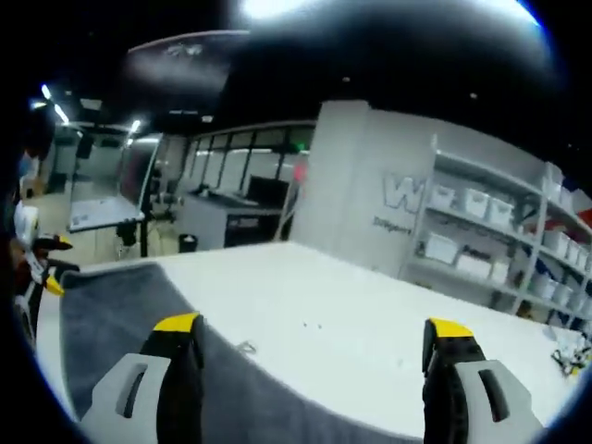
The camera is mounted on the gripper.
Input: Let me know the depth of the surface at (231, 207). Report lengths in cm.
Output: 210.5 centimetres
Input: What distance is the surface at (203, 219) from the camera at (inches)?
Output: 89.1 inches
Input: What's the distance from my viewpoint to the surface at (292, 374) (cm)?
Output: 25.5 centimetres
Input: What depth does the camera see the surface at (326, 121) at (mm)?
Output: 2592 millimetres
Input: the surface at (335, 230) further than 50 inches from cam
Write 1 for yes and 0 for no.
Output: 1
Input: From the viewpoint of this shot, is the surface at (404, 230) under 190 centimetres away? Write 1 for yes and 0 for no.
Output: 0
